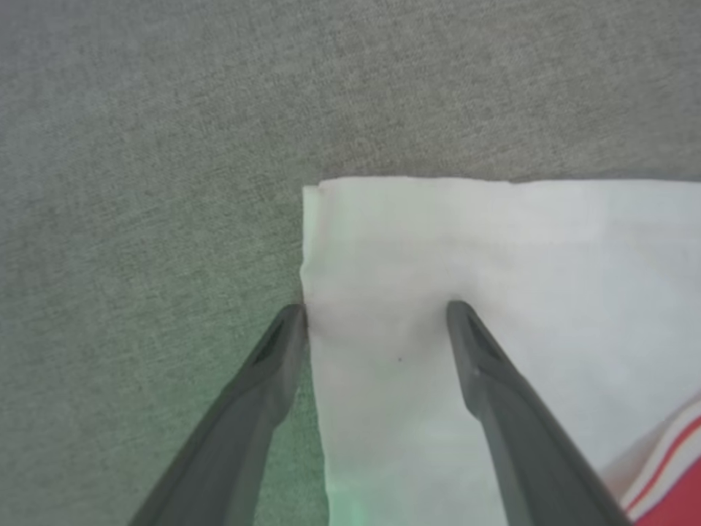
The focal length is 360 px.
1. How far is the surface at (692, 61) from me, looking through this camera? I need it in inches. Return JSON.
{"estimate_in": 4.0}
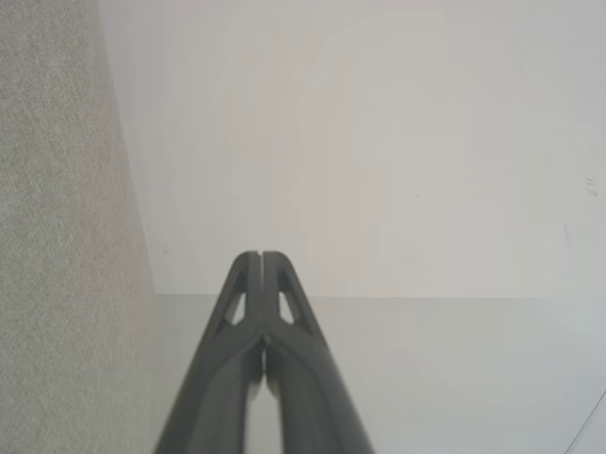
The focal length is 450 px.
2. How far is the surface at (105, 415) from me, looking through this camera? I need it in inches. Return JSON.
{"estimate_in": 13.0}
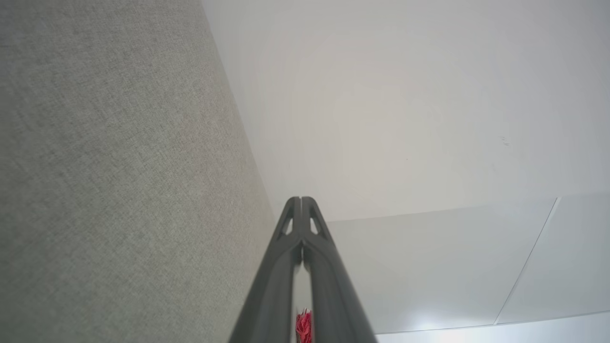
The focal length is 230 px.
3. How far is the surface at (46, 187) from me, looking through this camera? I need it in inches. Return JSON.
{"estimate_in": 4.5}
